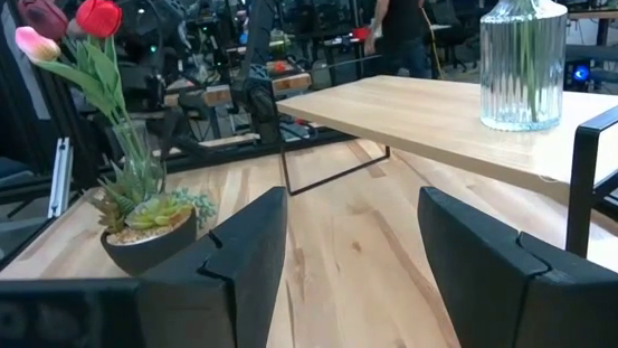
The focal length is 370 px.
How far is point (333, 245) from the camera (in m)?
0.422
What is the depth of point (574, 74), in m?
2.983
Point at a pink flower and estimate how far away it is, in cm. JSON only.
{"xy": [41, 49], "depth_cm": 39.7}
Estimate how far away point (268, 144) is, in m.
0.752
